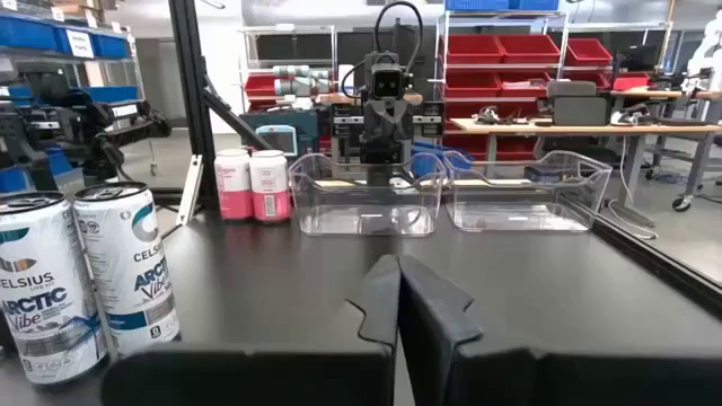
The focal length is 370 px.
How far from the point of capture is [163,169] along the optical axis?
3.893 meters

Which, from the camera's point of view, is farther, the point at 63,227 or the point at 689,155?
the point at 689,155

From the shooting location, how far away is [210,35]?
418.0 centimetres

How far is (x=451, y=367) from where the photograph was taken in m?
0.061

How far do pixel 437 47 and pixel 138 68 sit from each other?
329.5cm

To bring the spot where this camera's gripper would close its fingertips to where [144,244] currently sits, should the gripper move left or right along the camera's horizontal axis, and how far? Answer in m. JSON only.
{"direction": "left", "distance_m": 0.197}

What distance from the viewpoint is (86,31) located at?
2926 mm

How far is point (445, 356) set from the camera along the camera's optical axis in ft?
0.210

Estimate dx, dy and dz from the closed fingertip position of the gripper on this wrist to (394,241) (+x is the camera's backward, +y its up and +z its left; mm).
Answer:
(-469, -38, -41)

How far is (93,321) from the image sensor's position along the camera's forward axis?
1.034 feet

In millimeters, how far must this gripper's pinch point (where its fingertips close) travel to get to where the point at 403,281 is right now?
22

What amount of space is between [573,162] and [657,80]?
146.59 inches

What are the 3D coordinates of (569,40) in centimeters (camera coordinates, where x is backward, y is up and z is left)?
(-342.9, 157.1, -196.5)

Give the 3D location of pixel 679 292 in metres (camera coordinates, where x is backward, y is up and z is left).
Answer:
(-0.429, -0.103, -0.377)

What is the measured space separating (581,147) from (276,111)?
2436 mm

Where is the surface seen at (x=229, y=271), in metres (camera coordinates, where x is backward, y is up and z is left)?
(-0.491, -0.088, 0.178)

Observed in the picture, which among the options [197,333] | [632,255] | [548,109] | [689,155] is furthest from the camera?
[689,155]

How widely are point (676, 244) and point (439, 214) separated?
2.547 metres

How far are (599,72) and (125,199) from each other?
13.551 feet

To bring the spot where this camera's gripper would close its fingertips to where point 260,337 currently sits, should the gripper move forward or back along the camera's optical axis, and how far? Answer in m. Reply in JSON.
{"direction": "forward", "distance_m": 0.252}

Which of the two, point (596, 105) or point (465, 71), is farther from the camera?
point (465, 71)

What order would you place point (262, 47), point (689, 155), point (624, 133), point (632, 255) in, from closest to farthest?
point (632, 255) < point (624, 133) < point (689, 155) < point (262, 47)

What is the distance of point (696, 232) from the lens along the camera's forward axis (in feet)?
8.315

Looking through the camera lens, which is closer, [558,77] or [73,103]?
[73,103]

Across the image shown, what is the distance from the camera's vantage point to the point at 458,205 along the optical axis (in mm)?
725

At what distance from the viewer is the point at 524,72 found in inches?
128.63

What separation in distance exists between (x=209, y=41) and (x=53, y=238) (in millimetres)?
4616
